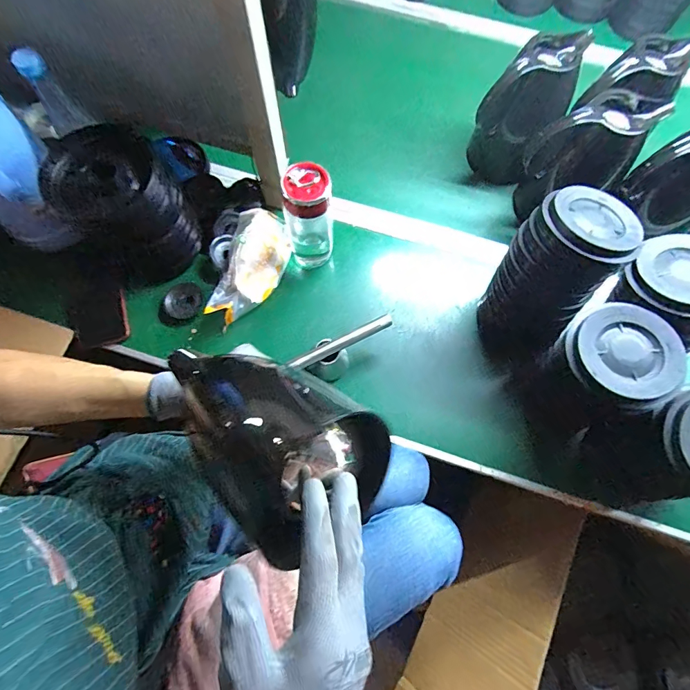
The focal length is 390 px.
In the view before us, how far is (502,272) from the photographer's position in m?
0.57

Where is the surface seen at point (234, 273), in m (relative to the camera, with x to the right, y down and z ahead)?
(-0.164, -0.106, 0.583)

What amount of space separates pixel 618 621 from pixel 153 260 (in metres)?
0.99

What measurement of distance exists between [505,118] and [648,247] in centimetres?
30.7

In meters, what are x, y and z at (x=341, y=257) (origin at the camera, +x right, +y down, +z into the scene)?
(-0.006, -0.146, 0.657)

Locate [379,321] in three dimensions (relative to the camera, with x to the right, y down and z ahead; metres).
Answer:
(0.050, -0.034, 0.563)

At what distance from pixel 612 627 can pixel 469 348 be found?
1.803 feet

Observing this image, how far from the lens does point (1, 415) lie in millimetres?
362

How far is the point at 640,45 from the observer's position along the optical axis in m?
0.58

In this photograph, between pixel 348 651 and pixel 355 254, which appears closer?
pixel 348 651

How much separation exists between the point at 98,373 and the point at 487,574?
0.64 meters

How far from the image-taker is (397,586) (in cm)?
42.2

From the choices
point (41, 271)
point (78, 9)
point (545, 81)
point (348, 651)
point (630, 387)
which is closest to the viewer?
point (348, 651)

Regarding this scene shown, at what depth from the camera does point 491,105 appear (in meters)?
0.61

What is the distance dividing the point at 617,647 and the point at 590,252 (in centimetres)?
68.3

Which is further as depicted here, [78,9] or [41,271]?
[41,271]

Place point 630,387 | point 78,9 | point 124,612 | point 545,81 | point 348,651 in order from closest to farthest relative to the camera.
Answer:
point 348,651 < point 124,612 < point 630,387 < point 78,9 < point 545,81

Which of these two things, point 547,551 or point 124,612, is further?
point 547,551

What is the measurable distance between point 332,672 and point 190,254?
60.3 centimetres

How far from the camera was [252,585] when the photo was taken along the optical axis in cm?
23.0

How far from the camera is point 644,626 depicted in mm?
662

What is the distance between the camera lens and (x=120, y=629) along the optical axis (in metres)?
0.35

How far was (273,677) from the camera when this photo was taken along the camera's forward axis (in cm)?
21.3
